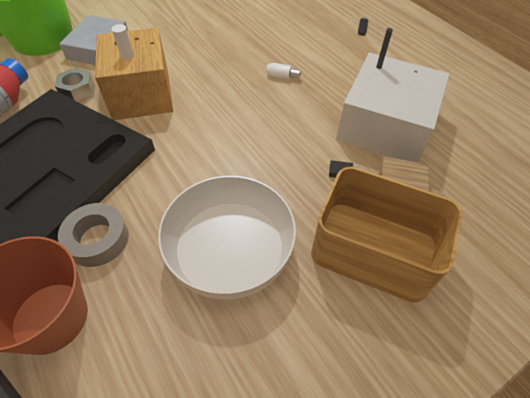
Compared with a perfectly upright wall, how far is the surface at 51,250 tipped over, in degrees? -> 12°
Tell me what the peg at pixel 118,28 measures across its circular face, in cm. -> 1.5cm
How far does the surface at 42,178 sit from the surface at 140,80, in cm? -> 14.4cm
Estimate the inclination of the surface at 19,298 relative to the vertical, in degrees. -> 12°
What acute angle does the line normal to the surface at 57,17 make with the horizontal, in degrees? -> 4°
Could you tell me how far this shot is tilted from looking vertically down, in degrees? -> 36°
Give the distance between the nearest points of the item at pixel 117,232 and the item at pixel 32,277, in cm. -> 1.6cm
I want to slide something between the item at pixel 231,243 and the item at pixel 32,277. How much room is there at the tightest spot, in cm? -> 6.3cm
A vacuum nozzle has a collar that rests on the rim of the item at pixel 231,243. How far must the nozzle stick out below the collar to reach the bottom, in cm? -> 3.1cm
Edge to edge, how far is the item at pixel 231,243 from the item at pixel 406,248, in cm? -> 1.7cm
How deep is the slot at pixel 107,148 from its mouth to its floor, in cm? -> 1.2cm
